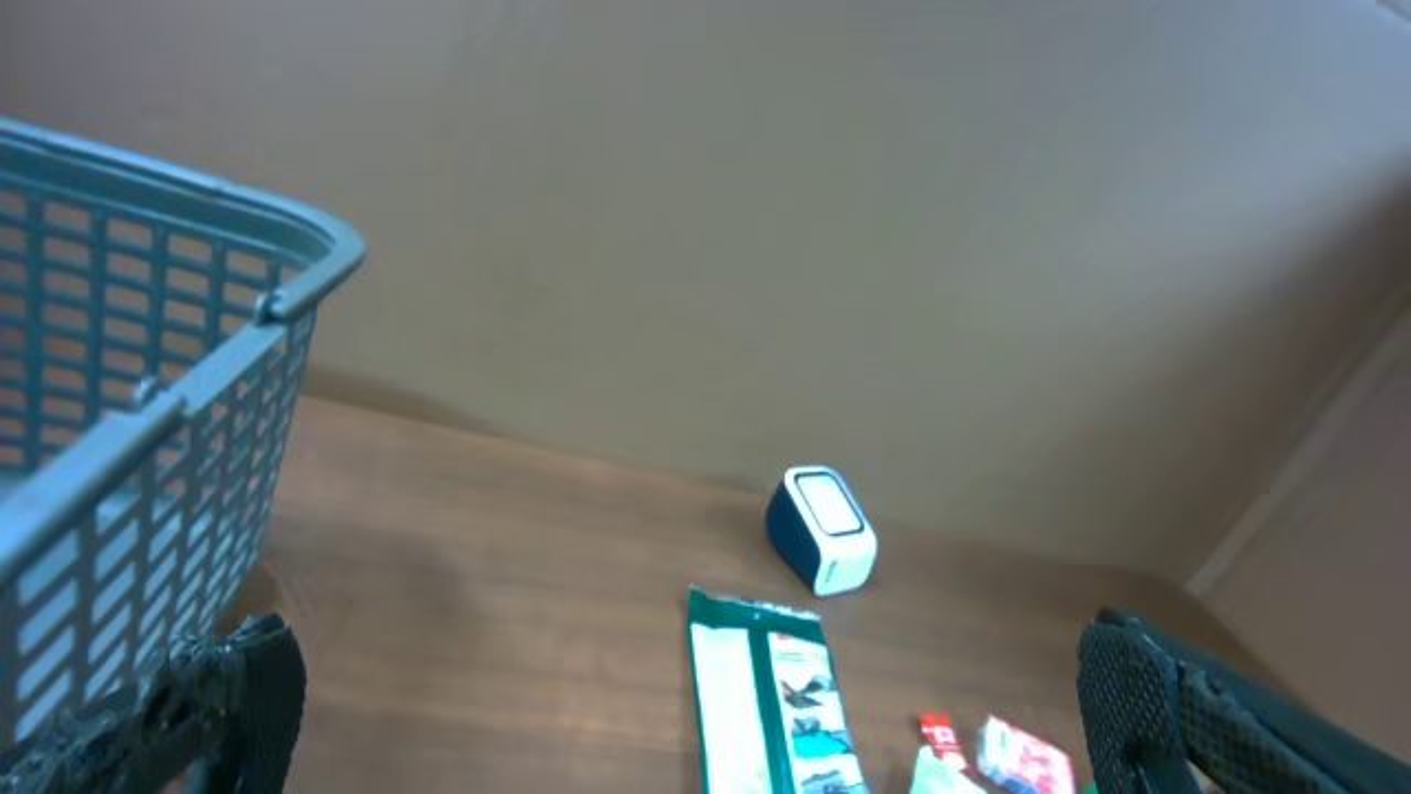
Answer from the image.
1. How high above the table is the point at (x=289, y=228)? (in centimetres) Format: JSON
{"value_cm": 27.8}
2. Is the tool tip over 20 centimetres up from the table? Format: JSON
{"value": true}
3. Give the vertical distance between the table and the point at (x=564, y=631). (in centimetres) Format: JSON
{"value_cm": 0.0}
